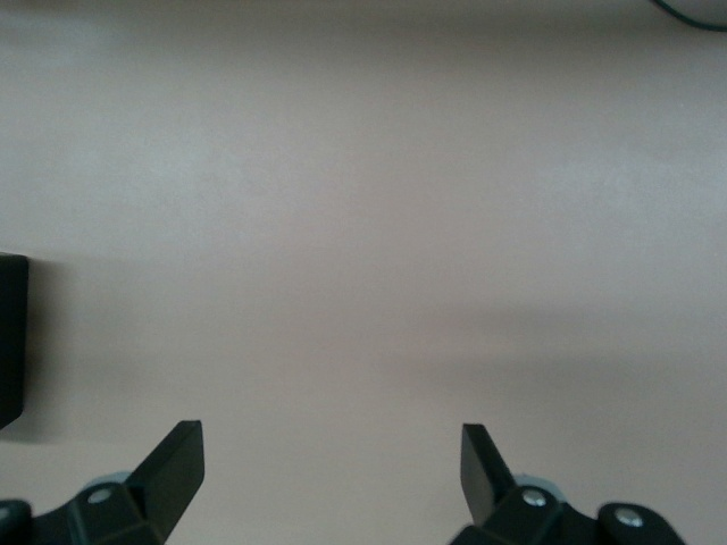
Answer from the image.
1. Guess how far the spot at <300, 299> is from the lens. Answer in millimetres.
568
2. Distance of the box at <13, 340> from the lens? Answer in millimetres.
545
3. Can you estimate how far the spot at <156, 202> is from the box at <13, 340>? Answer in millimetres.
247
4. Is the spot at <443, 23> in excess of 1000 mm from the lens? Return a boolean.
False
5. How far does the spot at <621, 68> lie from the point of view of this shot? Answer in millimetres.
534
